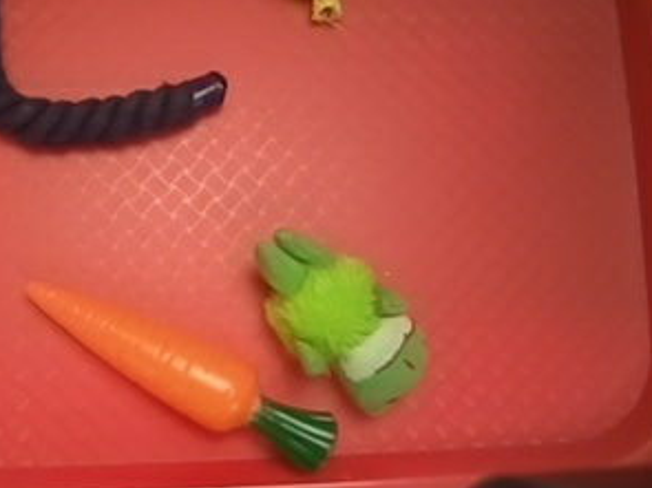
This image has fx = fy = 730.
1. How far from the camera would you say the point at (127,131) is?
About 11.3in
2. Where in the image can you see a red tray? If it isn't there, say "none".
(511,451)
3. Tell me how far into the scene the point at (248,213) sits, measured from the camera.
About 11.7in
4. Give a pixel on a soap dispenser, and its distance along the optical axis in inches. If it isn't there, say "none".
none
